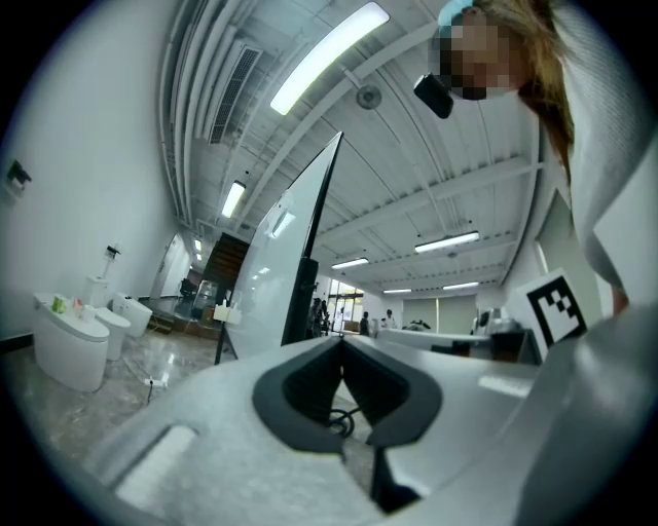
From this vantage point, how far off is point column 440, row 166 in meters? No need to be exact.
1.4 meters
From this vantage point, how far off is point column 442, row 275 in meters? No need to be exact.
4.0 meters
From this vantage point, how far off is point column 461, row 200 in meters? No need to be exact.
1.8 meters
From this vantage point, how far off is point column 424, row 280 in meters? No need to be exact.
4.2 meters
